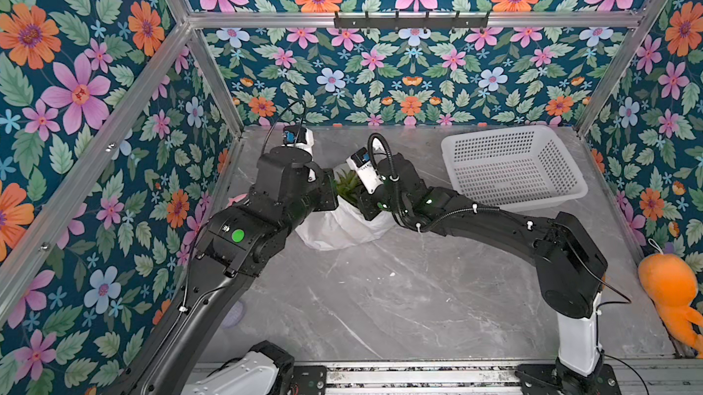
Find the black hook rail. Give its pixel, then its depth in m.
(458, 21), 0.931 m
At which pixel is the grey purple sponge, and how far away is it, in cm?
(234, 315), 81.6 cm
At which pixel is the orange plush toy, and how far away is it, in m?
(669, 281), 0.822 m
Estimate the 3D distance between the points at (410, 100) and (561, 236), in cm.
73.3
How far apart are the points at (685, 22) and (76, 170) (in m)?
1.292
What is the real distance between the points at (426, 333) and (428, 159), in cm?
52.4
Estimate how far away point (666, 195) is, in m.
0.911
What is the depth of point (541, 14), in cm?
95.6
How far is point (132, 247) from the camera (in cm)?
78.9
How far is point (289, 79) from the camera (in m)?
1.116
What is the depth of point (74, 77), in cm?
64.5
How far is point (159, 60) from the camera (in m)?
0.834
